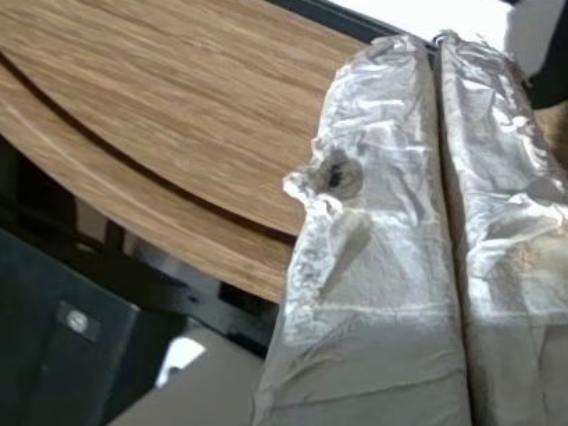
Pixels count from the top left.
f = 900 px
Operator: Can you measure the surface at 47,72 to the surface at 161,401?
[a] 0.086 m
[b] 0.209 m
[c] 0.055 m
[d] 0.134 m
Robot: [b] 0.209 m
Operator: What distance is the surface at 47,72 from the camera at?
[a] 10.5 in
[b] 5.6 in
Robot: [a] 10.5 in
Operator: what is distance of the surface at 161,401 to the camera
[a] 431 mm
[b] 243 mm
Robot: [a] 431 mm
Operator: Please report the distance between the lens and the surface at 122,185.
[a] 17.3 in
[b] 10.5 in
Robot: [b] 10.5 in
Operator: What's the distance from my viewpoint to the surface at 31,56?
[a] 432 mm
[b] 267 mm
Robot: [b] 267 mm
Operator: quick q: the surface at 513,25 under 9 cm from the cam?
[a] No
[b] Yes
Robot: [a] No
